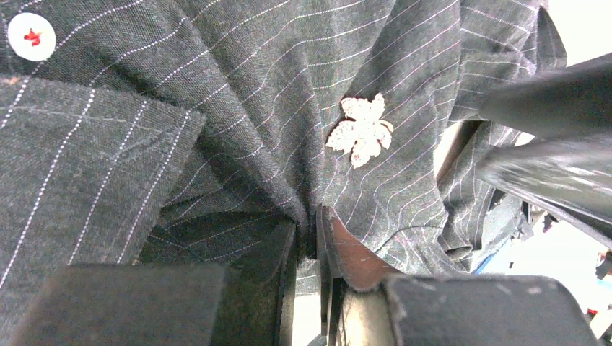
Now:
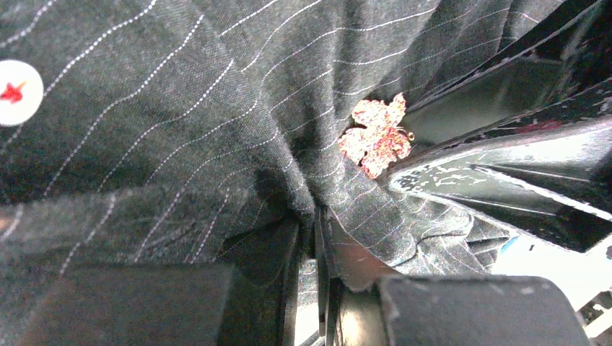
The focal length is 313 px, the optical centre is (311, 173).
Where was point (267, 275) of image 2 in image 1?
on the gripper
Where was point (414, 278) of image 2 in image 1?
on the gripper
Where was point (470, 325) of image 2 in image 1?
on the gripper
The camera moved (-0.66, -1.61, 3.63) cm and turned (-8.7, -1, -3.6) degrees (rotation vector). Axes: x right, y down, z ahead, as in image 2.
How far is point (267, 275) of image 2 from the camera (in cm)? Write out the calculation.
Match in image 1: it moves with the camera, so can't triangulate
Estimated depth ≈ 7.3 cm
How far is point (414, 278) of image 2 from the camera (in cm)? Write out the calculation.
Match in image 1: it moves with the camera, so can't triangulate
Estimated depth ≈ 4.0 cm
